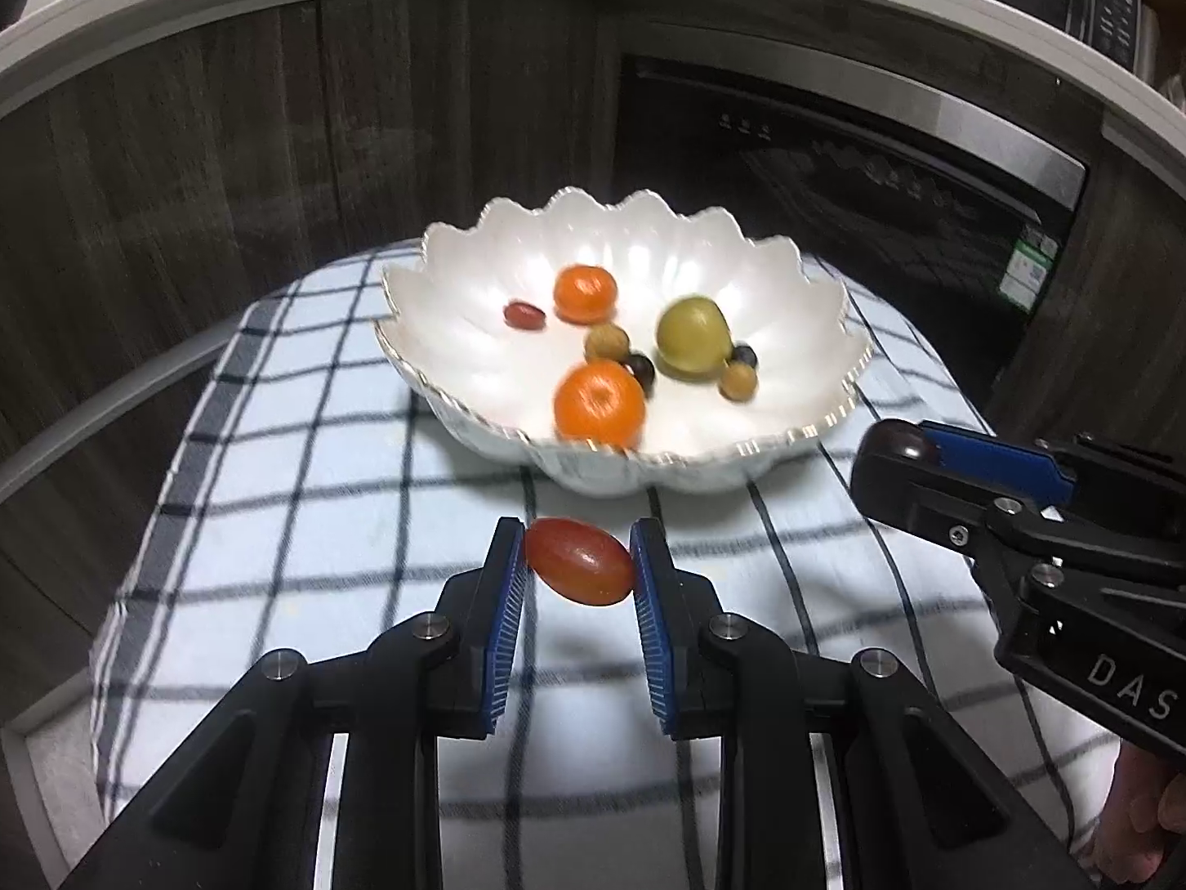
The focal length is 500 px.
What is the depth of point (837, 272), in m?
0.438
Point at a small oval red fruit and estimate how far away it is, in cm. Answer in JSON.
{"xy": [576, 558], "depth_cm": 11.2}
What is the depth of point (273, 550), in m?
0.206
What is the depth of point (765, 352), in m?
0.324
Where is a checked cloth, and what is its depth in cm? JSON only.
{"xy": [318, 511], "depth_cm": 22.6}
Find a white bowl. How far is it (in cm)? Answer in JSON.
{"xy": [490, 377], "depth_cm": 30.0}
